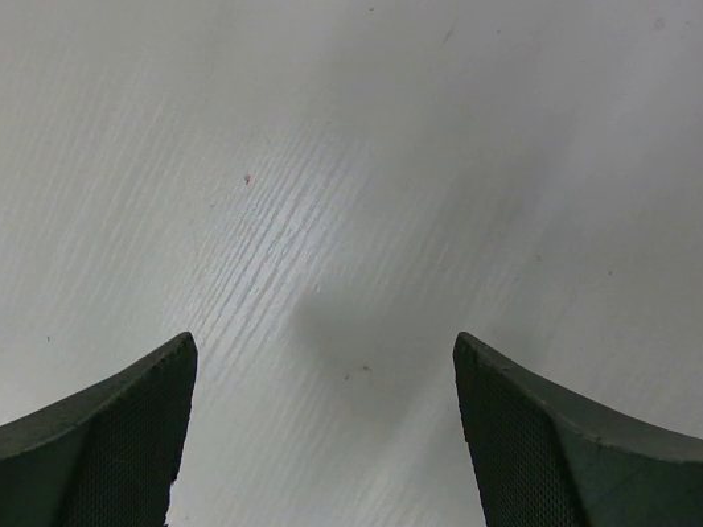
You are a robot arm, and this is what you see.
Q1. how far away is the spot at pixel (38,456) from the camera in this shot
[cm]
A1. 7

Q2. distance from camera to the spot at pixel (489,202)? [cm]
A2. 18

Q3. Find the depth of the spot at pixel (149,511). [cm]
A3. 11

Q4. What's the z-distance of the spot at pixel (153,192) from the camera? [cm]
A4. 20

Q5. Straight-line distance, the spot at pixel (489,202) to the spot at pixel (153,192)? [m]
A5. 0.13

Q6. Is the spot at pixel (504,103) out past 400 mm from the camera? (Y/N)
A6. N.

